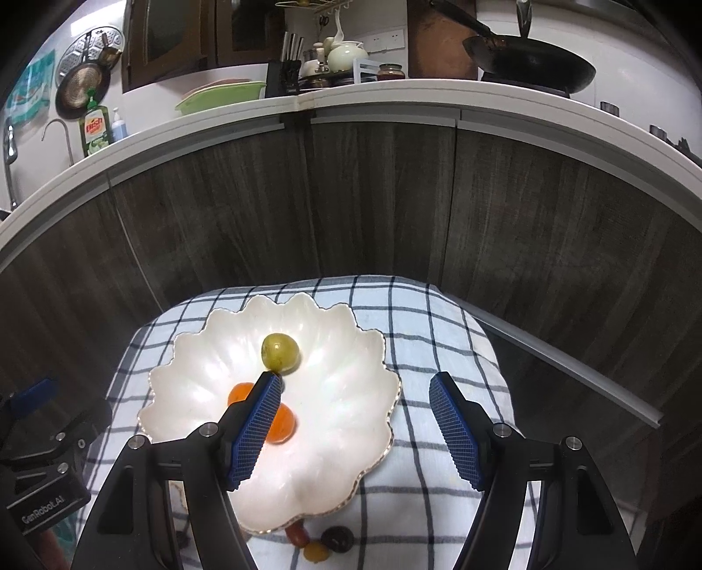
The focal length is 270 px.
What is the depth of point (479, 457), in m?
0.065
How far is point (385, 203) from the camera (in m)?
0.501
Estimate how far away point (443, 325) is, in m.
0.377
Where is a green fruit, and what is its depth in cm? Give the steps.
Location: (279, 349)
Edge pixels: (273, 333), (286, 371)
Span in the image = sqrt((286 - 273)**2 + (371 - 333)**2) = 40 px
Physical span ~ 4.8 cm
Depth = focal length * physical span / span in the image = 270 * 4.8 / 40 = 32.4 cm
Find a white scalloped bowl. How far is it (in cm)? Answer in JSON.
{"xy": [342, 394], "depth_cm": 29.8}
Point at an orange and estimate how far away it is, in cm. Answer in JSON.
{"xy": [284, 424], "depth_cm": 24.1}
